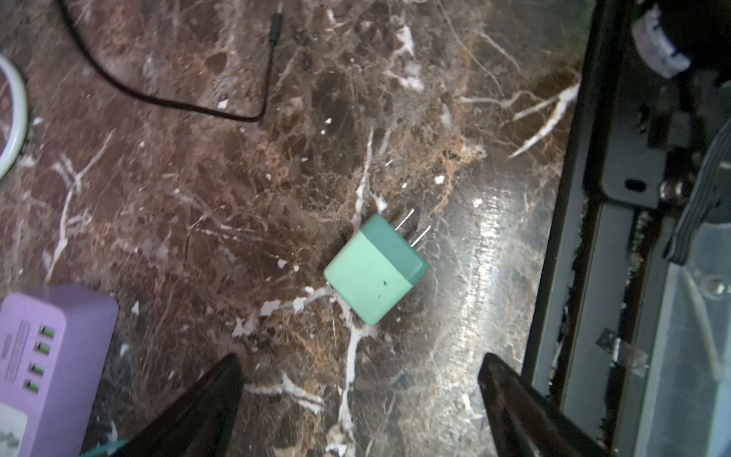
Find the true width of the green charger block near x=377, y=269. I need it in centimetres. about 4.4 centimetres
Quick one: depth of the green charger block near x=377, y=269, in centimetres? about 13.5 centimetres
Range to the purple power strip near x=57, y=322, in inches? about 6.0 inches
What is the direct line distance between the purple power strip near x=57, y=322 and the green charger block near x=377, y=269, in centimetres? about 19.3 centimetres
